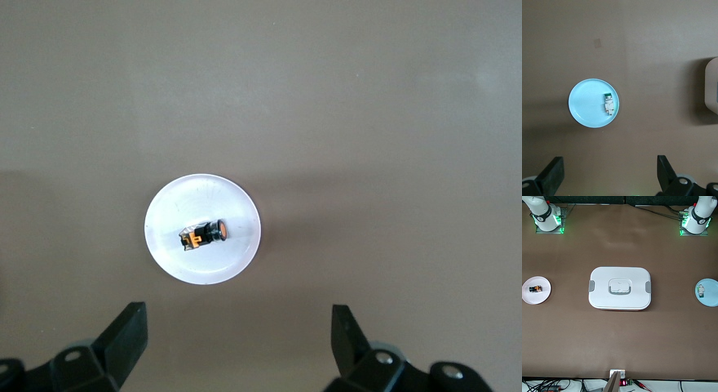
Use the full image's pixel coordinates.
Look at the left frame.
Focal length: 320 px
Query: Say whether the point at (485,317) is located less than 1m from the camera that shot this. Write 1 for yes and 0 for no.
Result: 1
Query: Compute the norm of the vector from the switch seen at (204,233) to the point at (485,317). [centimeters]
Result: 54
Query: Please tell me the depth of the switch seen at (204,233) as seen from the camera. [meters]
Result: 0.49
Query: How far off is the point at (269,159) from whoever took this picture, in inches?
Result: 20
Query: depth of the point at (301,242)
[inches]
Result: 21
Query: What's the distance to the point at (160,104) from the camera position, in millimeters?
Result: 483
